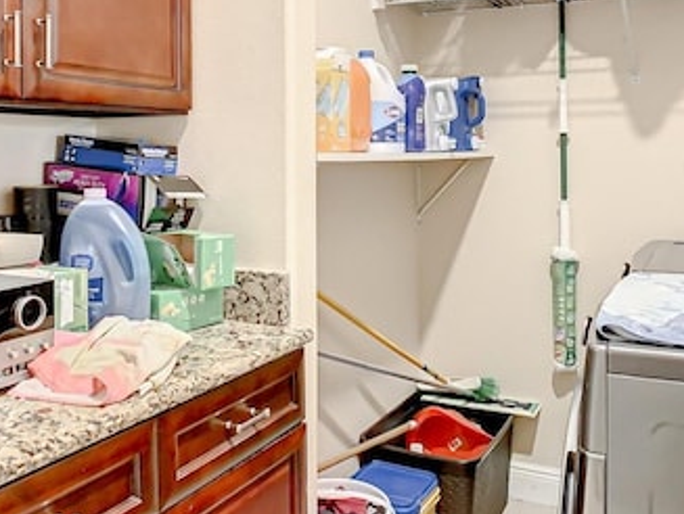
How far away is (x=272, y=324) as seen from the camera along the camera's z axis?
5.46 ft

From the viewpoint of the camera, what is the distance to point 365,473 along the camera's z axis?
2303 mm

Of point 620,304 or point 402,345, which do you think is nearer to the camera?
point 620,304

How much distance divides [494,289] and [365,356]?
0.56 metres

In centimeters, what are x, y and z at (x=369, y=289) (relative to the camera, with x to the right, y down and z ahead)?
(9, 10, 256)

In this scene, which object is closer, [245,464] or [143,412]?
[143,412]

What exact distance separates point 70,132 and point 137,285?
0.50m

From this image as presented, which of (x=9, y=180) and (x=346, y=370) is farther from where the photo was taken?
(x=346, y=370)

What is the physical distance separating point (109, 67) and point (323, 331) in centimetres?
114

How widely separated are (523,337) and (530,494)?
1.79 feet

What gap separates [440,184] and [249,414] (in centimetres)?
155

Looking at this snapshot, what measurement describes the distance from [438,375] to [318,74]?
4.61 ft

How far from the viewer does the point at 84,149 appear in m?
1.64

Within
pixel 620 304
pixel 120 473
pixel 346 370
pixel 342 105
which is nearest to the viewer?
pixel 120 473

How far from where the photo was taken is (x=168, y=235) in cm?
159

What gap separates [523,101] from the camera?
2.63 metres

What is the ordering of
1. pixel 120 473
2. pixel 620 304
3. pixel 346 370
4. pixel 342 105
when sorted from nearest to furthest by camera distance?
pixel 120 473
pixel 620 304
pixel 342 105
pixel 346 370

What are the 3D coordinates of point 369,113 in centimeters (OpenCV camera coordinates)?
(7, -38, 200)

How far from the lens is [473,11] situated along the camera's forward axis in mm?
2653

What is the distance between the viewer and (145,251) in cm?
149

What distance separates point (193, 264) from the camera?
1571 millimetres

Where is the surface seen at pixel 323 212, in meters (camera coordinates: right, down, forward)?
(-0.06, -0.14, 2.29)

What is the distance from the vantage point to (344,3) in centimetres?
231
